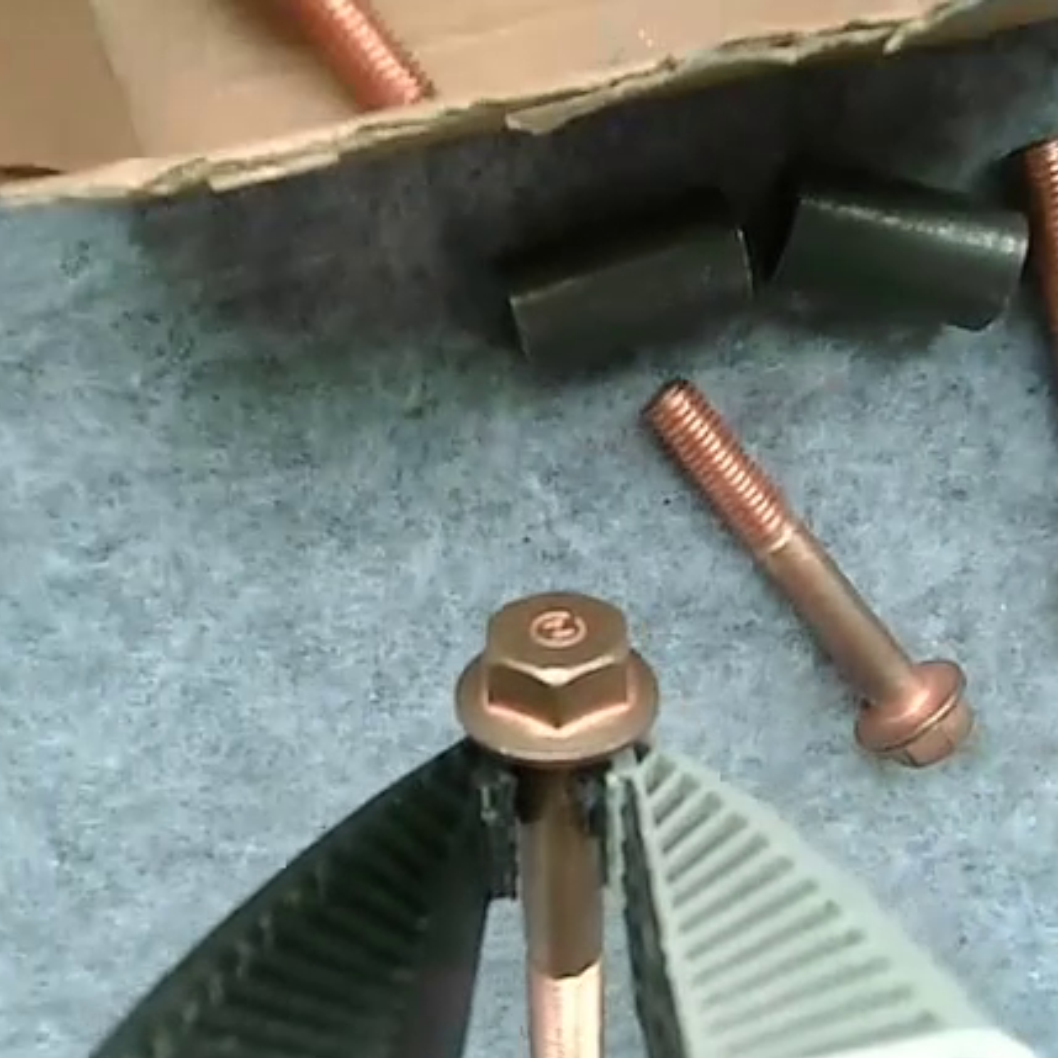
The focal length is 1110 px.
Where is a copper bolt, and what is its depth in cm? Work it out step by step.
Location: (916, 716)
Edge pixels: (665, 445), (951, 751)
Size in the image = √((951 − 665)² + (751 − 445)²) = 419 px
Physical size ≈ 6.7 cm
Depth = focal length × physical size ÷ size in the image = 1110 × 6.7 ÷ 419 = 17.7 cm
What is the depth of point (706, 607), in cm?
18.5
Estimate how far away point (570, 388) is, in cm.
17.3
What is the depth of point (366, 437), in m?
0.174
